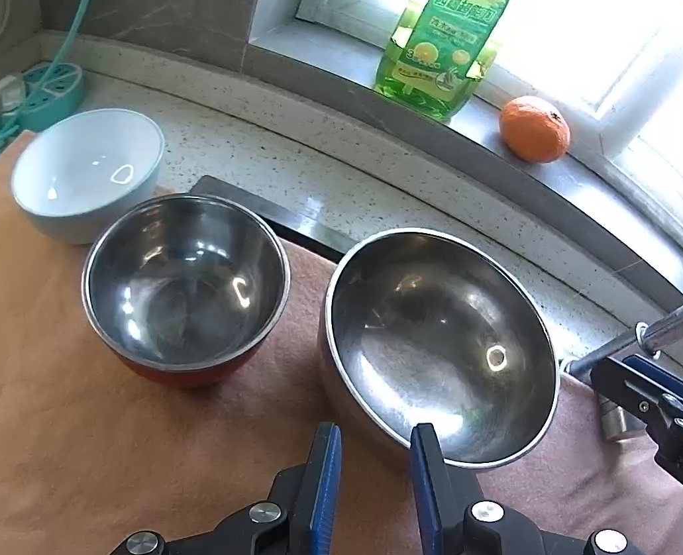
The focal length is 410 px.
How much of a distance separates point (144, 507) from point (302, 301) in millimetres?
166

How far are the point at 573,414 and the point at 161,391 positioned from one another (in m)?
0.310

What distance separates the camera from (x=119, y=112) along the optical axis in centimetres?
25.3

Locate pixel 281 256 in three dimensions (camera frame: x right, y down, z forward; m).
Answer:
(-0.033, -0.012, 0.221)

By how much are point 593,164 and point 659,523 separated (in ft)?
1.369

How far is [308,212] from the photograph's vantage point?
368 mm

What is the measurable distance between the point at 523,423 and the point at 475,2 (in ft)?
1.025

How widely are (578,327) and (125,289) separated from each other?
43.0 centimetres

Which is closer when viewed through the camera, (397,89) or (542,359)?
(542,359)

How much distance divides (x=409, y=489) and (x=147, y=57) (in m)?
0.496

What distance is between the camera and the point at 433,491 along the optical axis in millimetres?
80

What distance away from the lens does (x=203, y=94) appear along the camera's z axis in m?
0.405

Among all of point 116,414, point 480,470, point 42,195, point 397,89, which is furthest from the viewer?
point 397,89

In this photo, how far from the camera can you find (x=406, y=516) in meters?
0.207

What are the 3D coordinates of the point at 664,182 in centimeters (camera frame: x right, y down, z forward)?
(44.1, -15.0, 42.4)

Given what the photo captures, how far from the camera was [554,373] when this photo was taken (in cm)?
21.4

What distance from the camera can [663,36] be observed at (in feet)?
0.941

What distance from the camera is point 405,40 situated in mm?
312

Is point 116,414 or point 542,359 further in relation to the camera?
point 542,359

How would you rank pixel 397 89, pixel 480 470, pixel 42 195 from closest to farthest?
pixel 480 470 < pixel 42 195 < pixel 397 89

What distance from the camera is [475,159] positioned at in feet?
1.243

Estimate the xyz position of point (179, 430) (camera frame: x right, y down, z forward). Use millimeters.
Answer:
(-92, 82, 203)

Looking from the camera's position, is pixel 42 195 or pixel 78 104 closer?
pixel 42 195
